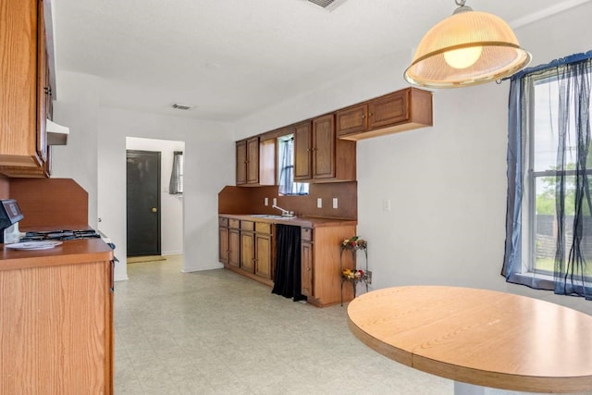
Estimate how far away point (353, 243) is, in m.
3.992
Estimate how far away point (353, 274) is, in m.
3.939
